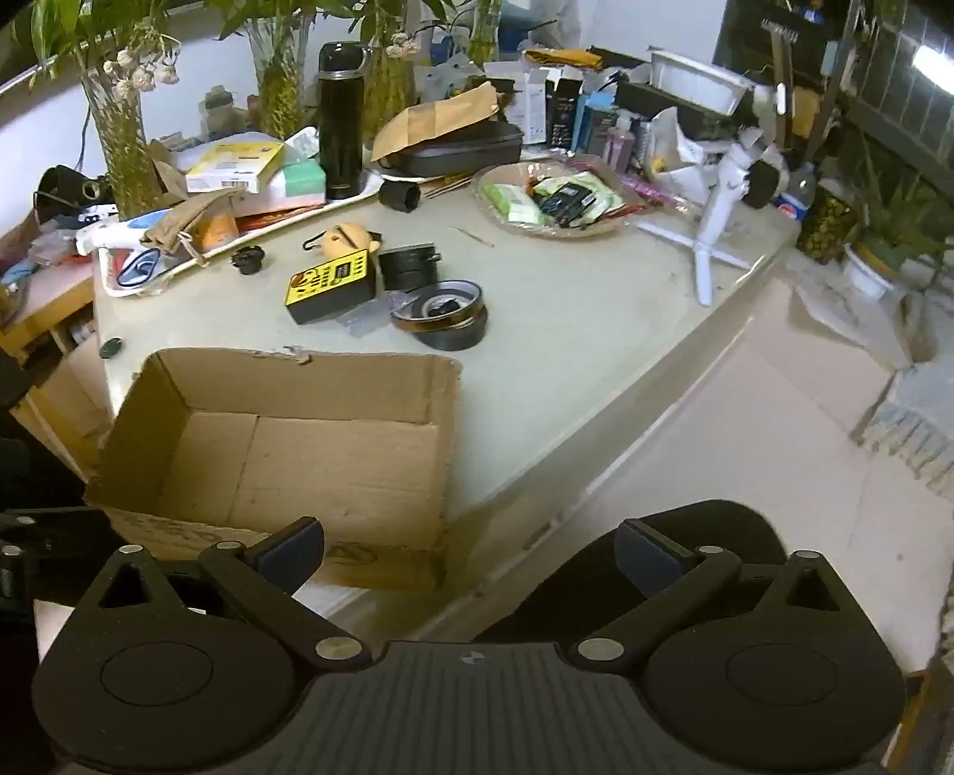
Q: Identify the one closer to the camera: the white tripod or the empty open cardboard box at (286,452).
(A) the empty open cardboard box
(B) the white tripod
A: A
Q: Is the breadth of the small black box at (409,265) smaller than 13 centimeters?
(A) No
(B) Yes
A: B
Q: Estimate the distance between the camera and the black knob.
(A) 30 centimeters
(B) 68 centimeters
(C) 45 centimeters
(D) 19 centimeters
A: C
